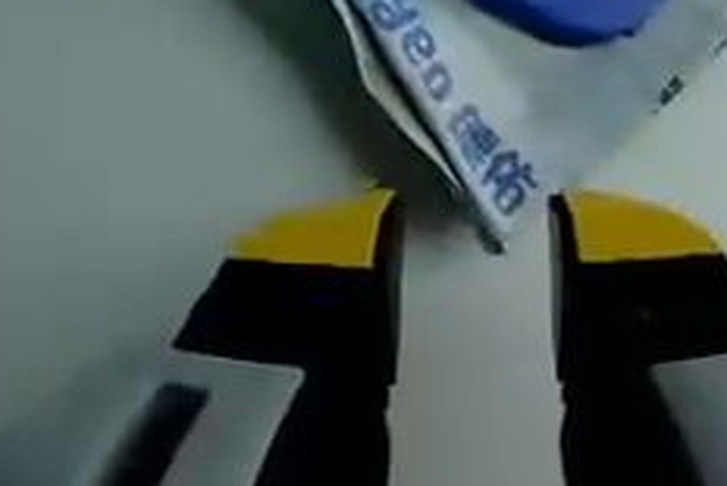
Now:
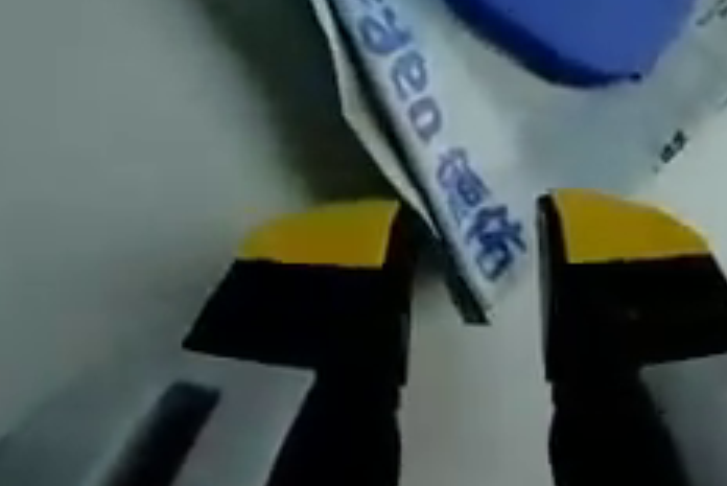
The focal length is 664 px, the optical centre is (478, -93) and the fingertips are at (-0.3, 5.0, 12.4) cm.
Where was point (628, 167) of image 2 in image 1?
[627, 114]
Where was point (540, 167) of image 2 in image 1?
[546, 119]
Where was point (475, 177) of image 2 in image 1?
[487, 129]
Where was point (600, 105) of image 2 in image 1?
[597, 61]
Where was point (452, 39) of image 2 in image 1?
[459, 15]
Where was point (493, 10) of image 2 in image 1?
out of view
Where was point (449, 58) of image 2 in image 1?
[457, 31]
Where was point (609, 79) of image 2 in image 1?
[604, 38]
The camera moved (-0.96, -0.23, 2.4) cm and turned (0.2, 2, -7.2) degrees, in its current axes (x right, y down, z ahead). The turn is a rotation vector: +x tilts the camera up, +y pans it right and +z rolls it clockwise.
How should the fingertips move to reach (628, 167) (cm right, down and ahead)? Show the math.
Match in image 1: (627, 114)
Lens distortion: too large to triangulate
Depth ≈ 15.8 cm
Right of the camera ≈ 3.8 cm
Down from the camera ≈ 6.7 cm
From the fingertips = (right, down, depth) − fingertips = (3.8, 6.7, 15.8) − (-0.3, 5.0, 12.4) = (4.1, 1.7, 3.4) cm
Between the fingers? no
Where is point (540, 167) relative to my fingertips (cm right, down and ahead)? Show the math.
Match in image 1: (546, 119)
Lens distortion: significant, but it mostly cancels in the depth
Corrected for the turn = (546, 119) rotated by (-0.2, -2, 7.2) degrees = (496, 126)
Disparity in x = 496 − 540 = -44 px
Pixels from centre = 496 − 478 = 18 px
Depth = (focal length × move right − pixels from centre × move ahead) ÷ disparity = (664 × (-0.96) − 18 × 2.4) ÷ (-44) = (-637.44 − 43.2) ÷ (-44) = -680.64 ÷ (-44) = 15.5 cm
Right of the camera ≈ 1.5 cm
Down from the camera ≈ 6.4 cm
From the fingertips = (right, down, depth) − fingertips = (1.5, 6.4, 15.5) − (-0.3, 5.0, 12.4) = (1.8, 1.4, 3.1) cm
Between the fingers? no
